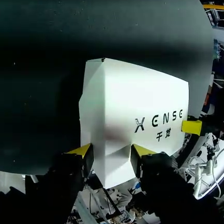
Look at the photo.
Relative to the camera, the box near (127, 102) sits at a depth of 99 millimetres.
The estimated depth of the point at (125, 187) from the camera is 2202 millimetres.
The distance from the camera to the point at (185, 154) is 1027 millimetres.
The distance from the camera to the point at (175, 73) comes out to 207 millimetres.
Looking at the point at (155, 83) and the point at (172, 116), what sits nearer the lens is the point at (155, 83).
